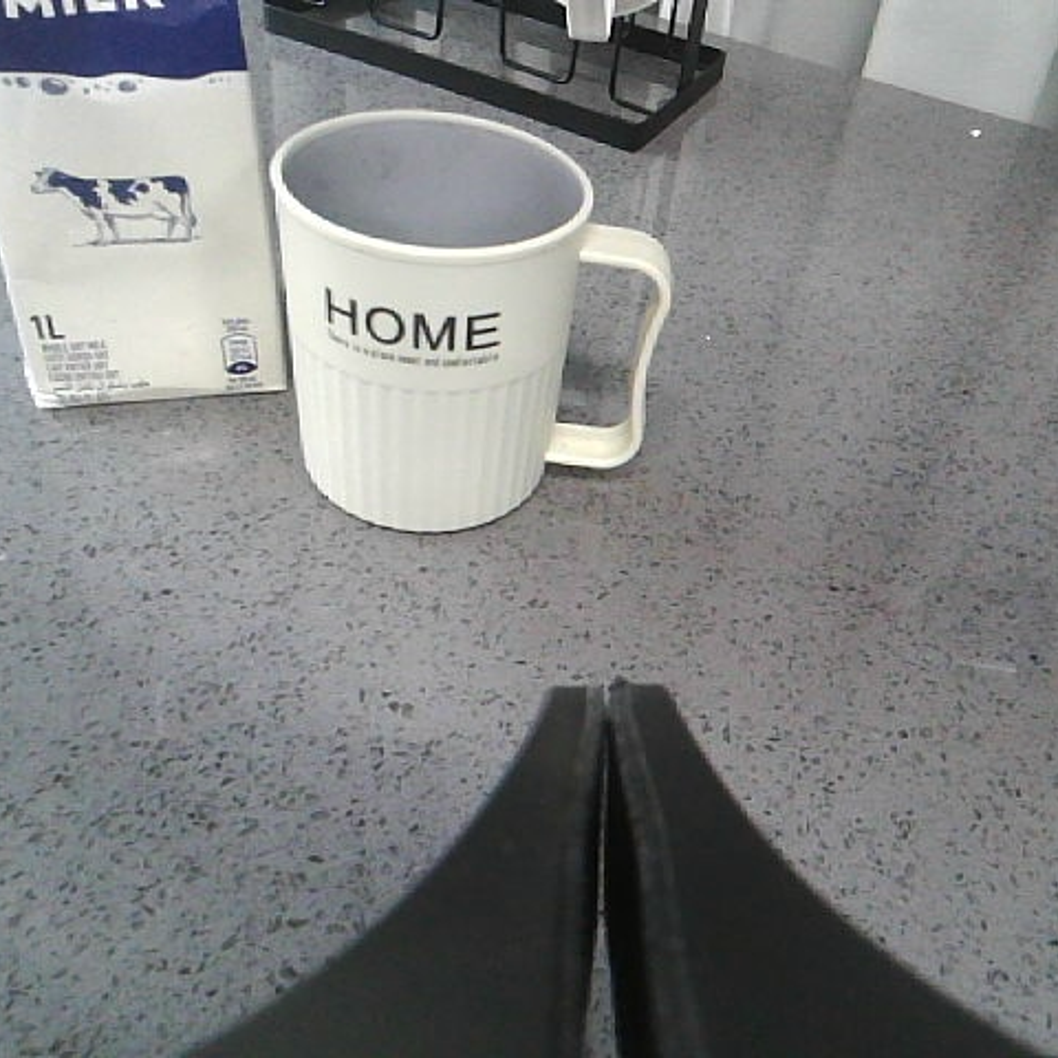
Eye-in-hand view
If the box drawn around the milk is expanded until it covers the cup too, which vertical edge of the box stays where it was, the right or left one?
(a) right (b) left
(b) left
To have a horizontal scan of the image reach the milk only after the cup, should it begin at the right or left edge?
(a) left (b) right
(b) right
